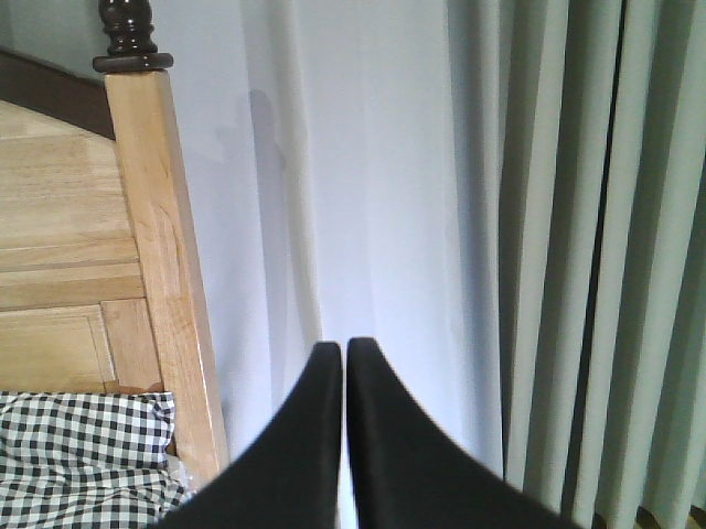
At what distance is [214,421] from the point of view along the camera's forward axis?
810 millimetres

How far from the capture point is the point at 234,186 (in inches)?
33.07

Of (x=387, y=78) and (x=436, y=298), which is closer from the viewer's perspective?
(x=387, y=78)

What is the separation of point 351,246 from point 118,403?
1.304ft

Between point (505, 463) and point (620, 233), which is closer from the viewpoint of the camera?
point (620, 233)

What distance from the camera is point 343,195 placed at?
2.677 ft

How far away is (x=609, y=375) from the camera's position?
1.01 metres

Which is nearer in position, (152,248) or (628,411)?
(152,248)

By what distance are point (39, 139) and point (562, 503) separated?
1.15 meters

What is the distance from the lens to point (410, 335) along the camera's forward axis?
0.87m

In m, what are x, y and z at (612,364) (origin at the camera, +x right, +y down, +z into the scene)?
(0.521, 0.238, 1.067)

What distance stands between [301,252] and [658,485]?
0.94 meters

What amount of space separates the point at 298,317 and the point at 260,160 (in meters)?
0.25

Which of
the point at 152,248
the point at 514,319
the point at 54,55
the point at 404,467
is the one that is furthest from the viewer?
the point at 514,319

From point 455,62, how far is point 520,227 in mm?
296

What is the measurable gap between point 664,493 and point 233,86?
45.86 inches

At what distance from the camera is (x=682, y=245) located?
954mm

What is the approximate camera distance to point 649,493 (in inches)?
46.61

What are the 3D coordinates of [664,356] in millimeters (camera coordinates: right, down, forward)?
(594, 214, 1021)

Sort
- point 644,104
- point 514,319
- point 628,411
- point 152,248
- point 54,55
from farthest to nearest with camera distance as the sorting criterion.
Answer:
point 628,411 > point 514,319 > point 644,104 > point 54,55 > point 152,248

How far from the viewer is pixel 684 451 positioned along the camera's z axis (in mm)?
1082

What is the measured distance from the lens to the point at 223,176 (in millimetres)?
834

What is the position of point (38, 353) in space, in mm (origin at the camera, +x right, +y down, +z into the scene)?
(-421, 156, 765)
